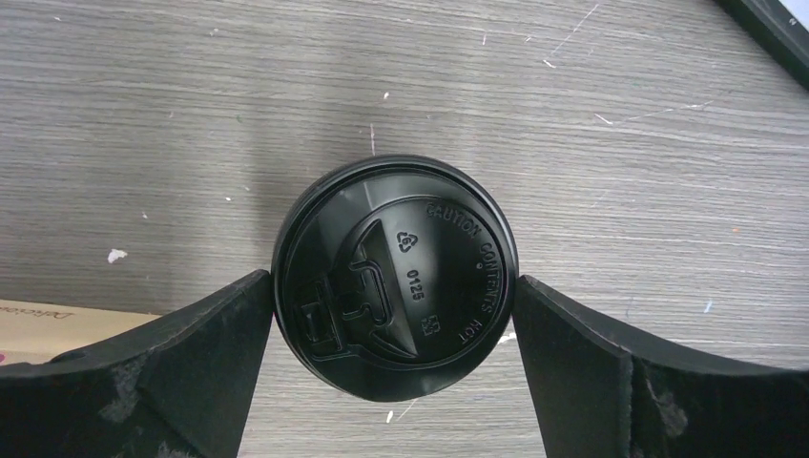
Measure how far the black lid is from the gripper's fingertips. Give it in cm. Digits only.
1.3
